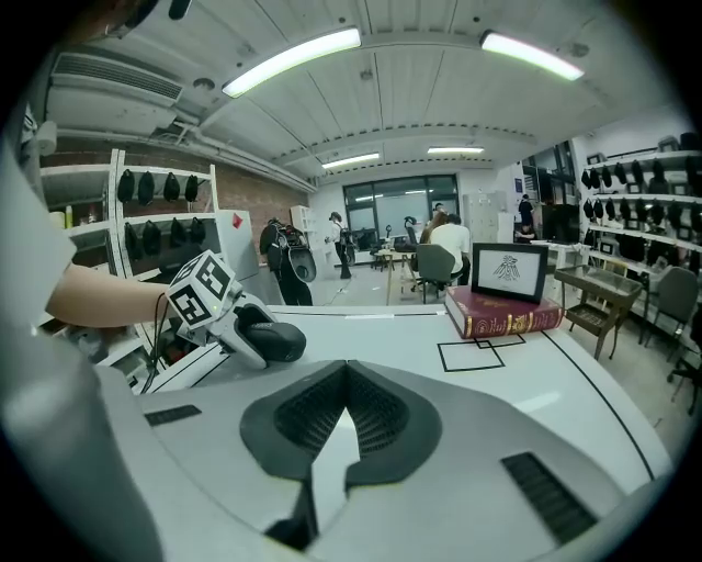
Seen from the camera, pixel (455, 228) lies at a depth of 173 cm.
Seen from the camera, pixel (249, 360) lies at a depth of 22 cm.
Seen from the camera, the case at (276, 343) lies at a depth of 24 cm.
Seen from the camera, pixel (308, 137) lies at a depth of 252 cm.
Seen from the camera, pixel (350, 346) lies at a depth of 30 cm.
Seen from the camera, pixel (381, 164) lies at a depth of 413 cm.
